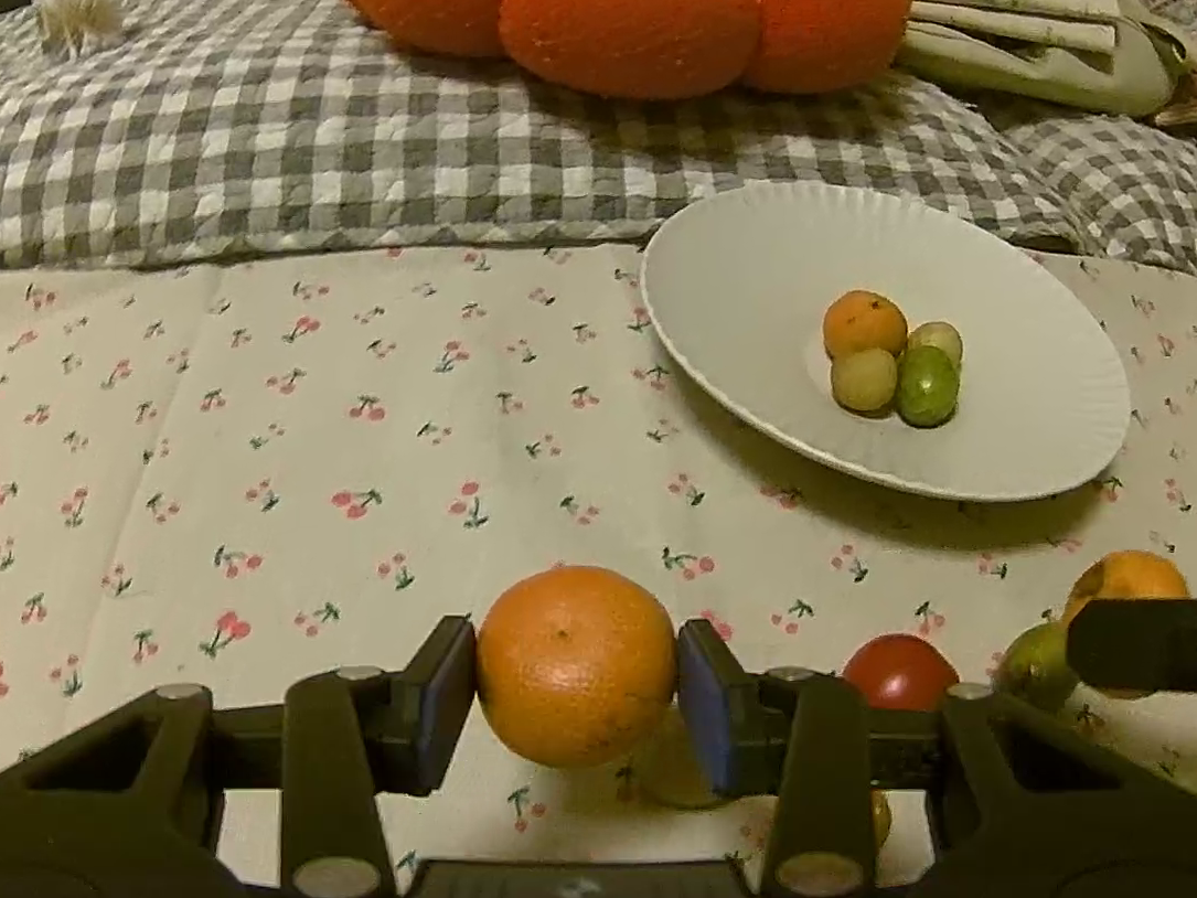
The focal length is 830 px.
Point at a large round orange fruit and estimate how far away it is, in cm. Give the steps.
Position in the image: (578, 645)
Edges: (576, 567), (576, 767)
Span in the image = 767 − 567 = 200 px
Real span ≈ 3.7 cm
Distance = focal length × real span / span in the image = 830 × 3.7 / 200 = 15.4 cm
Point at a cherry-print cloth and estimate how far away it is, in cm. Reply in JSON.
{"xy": [100, 485], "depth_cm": 27.7}
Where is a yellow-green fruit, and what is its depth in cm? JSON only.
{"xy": [861, 376], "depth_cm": 31.1}
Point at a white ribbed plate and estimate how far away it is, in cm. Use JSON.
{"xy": [744, 271], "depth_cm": 35.8}
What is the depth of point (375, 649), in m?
0.24
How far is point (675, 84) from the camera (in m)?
0.38
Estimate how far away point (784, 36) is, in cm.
37.6
